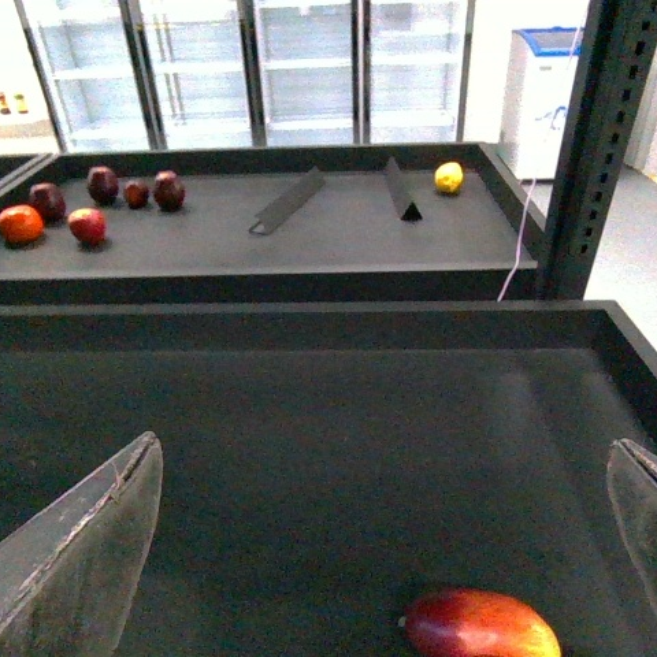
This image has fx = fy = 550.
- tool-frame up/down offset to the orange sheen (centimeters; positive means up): -35.8
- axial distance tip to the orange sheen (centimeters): 18.8
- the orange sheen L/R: right
